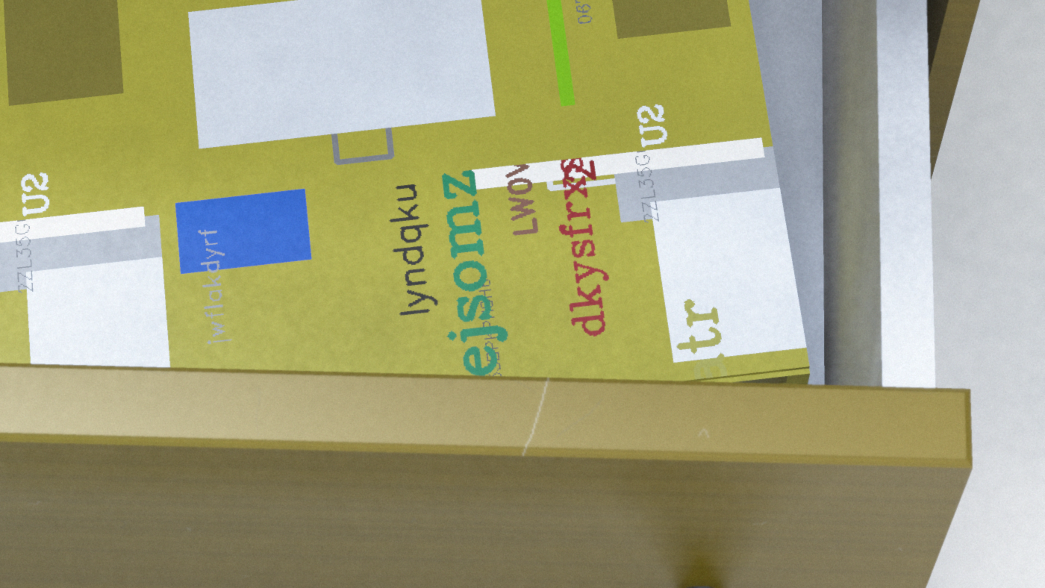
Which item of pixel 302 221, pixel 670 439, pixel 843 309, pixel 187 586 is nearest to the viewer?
pixel 670 439

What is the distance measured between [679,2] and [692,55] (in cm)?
1.2

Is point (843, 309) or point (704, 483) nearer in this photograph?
point (704, 483)

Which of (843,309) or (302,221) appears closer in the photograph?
(843,309)

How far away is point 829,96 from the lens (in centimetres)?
55.1

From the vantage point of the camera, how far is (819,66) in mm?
572

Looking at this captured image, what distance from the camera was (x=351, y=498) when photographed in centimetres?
42.5

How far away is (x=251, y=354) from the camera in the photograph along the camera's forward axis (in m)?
0.530

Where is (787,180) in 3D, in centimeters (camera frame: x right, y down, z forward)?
(5.2, -2.2, 56.3)

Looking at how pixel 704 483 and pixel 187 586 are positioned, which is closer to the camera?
pixel 704 483

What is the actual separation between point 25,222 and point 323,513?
135 millimetres

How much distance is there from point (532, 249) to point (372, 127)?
0.040 meters

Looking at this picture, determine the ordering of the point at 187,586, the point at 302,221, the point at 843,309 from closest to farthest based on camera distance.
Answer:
the point at 187,586 < the point at 843,309 < the point at 302,221

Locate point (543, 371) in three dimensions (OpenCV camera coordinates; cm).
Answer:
(0.4, 1.4, 52.8)

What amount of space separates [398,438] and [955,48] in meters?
0.135

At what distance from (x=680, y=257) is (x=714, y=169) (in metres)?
0.019

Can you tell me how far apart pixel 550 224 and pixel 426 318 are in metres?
0.030

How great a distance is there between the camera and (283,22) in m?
0.557

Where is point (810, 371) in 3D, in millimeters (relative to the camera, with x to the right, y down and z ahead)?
(55, 15, 547)

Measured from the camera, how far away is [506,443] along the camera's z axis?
0.405 metres

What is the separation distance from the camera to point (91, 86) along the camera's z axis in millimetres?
552

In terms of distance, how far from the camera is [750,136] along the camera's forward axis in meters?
0.546

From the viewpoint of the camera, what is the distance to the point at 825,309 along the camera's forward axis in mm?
549
